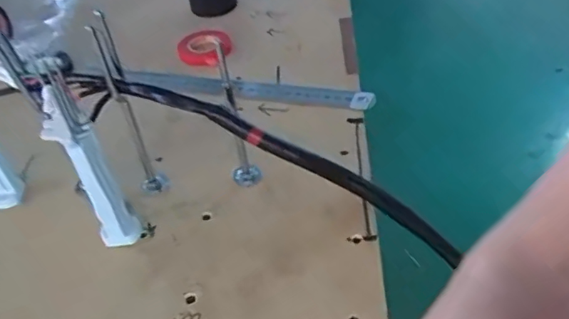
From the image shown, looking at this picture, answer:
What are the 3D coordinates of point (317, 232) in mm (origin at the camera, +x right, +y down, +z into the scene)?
(25, 55, 414)

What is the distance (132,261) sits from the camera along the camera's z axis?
414 mm

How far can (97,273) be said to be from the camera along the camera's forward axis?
1.345ft

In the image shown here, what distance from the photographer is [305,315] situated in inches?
14.27

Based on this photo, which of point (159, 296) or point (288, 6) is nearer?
point (159, 296)

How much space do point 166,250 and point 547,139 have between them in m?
1.475

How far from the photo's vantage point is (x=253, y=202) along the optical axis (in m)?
0.447

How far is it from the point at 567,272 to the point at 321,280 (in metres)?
0.174

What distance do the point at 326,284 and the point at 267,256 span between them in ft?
0.162

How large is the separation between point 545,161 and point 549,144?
0.052m

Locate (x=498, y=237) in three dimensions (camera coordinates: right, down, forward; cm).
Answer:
(9.8, 3.6, 25.1)

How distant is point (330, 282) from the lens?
37.9cm

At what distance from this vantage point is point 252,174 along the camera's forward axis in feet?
1.521

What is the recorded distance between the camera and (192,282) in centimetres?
38.9

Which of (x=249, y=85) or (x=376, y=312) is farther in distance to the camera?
(x=249, y=85)

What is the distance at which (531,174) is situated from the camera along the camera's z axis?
1.658 metres

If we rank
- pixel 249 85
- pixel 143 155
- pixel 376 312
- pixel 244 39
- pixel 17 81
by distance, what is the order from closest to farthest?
pixel 376 312 → pixel 17 81 → pixel 143 155 → pixel 249 85 → pixel 244 39

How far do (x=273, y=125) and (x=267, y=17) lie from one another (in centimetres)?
20.8

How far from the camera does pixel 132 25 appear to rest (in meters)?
0.969

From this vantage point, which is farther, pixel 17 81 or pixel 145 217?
pixel 145 217

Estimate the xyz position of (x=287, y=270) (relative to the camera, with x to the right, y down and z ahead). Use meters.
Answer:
(0.002, 0.079, 0.390)

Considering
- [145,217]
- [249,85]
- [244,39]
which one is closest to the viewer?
[145,217]
